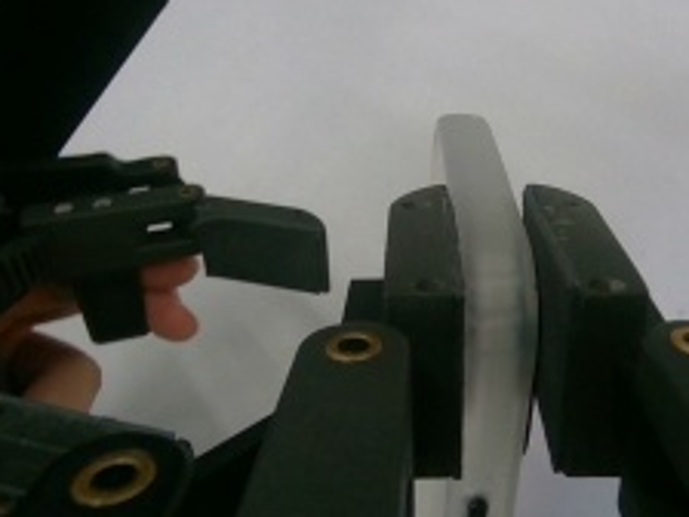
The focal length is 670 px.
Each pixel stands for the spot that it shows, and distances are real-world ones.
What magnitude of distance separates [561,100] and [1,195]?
0.196 meters

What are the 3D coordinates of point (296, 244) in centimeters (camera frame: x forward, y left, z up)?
(18.6, 1.2, 0.4)

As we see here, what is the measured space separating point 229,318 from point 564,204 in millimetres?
255

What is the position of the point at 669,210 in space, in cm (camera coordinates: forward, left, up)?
(21.8, -11.2, 1.7)

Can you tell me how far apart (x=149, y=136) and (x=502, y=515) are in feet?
1.257

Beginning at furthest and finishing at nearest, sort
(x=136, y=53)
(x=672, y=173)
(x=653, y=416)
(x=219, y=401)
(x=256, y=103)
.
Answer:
(x=136, y=53) > (x=256, y=103) > (x=219, y=401) > (x=672, y=173) > (x=653, y=416)

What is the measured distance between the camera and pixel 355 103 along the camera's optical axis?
13.06 inches

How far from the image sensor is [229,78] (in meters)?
0.403

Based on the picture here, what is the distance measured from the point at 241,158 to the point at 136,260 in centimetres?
18.6

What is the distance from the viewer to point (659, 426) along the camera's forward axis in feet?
0.212

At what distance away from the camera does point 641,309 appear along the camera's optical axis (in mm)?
72

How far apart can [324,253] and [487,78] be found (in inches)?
5.62

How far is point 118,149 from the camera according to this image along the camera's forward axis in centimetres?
44.6

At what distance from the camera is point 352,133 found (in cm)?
32.5

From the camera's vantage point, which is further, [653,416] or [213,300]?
[213,300]

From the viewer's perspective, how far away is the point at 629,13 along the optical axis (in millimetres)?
254

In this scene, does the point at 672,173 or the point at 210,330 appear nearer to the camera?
the point at 672,173

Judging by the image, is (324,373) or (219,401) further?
(219,401)

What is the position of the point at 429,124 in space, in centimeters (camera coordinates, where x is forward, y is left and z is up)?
(29.8, -3.9, 6.0)

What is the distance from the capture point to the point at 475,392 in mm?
87

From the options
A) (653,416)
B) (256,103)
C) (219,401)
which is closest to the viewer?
(653,416)

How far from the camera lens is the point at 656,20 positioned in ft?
0.804

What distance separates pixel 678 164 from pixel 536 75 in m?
0.076
